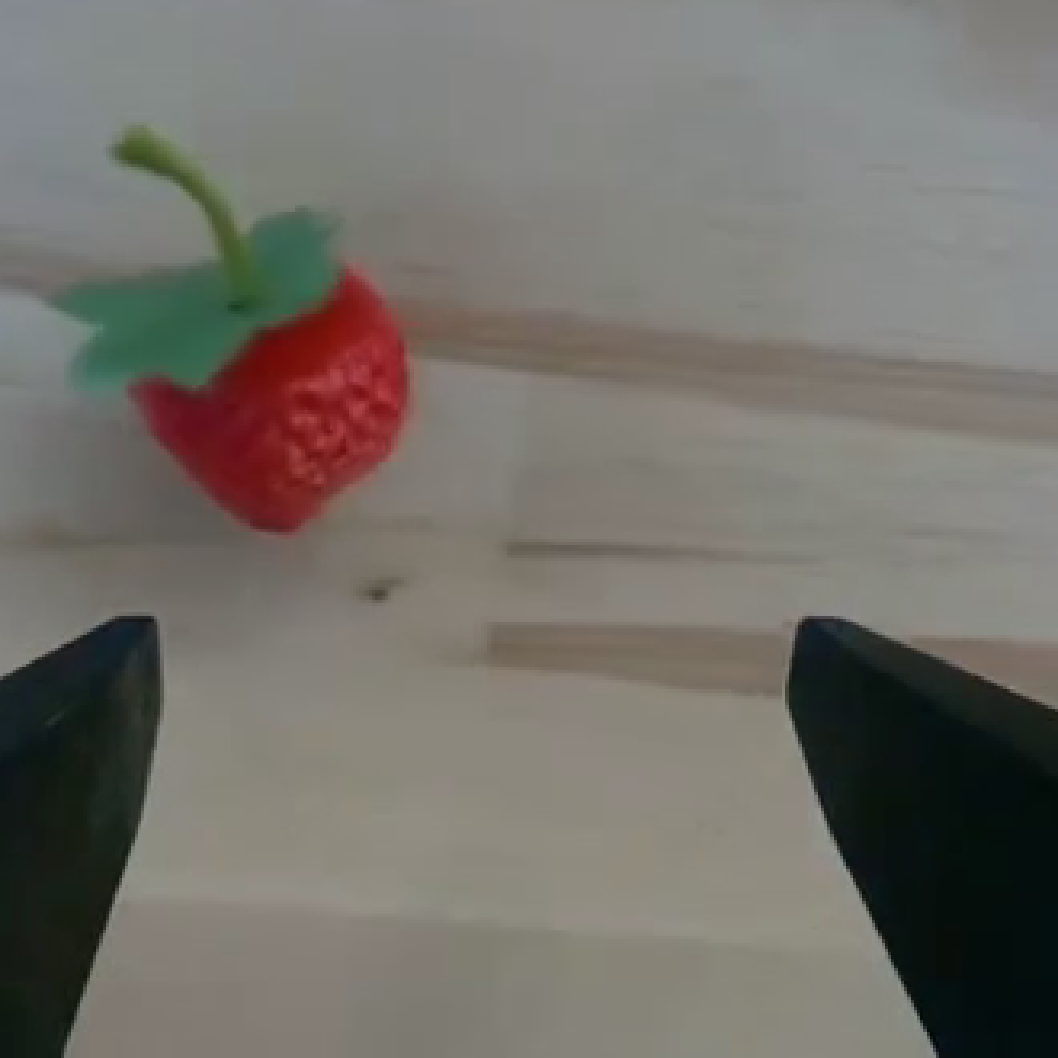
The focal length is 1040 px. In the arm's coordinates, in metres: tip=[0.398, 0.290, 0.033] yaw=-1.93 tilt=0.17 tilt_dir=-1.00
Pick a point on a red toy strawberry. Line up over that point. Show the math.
Red toy strawberry: at (280, 402)
Where the gripper would land: (445, 559)
Error right in the picture ≈ -0.023 m
Error up in the picture ≈ 0.027 m
Picture right, in the arm's axes = (cos(yaw), sin(yaw)) = (cos(-1.93), sin(-1.93)) = (-0.352, -0.936)
Picture up, in the arm's axes = (-sin(yaw), cos(yaw)) = (0.936, -0.352)
Move = error right · picture right + error up · picture up = -0.023 · (-0.352, -0.936) + 0.027 · (0.936, -0.352) = (0.033, 0.012) m
Target = tip + move = (0.398, 0.290) + (0.033, 0.012) = (0.431, 0.302) m
Distance to move = √(0.033² + 0.012²) = 0.035 m
Already lined up (within 0.02 m)? 0.035 ≥ 0.02, so no
